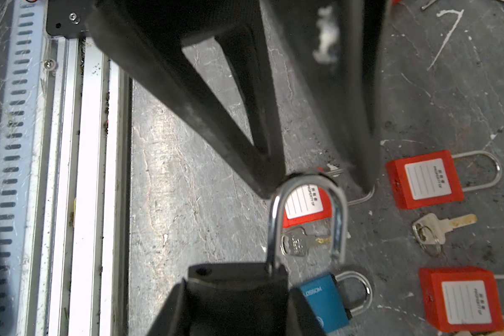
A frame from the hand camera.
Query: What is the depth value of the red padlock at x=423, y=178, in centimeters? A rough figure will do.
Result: Roughly 23 cm.
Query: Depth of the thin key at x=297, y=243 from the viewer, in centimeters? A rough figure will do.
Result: Roughly 25 cm.
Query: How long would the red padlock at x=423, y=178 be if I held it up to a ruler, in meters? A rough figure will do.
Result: Roughly 0.10 m.
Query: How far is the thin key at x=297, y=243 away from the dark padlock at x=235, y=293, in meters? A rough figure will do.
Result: Roughly 0.18 m.
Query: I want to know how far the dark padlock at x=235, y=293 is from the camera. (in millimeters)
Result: Roughly 86 mm.
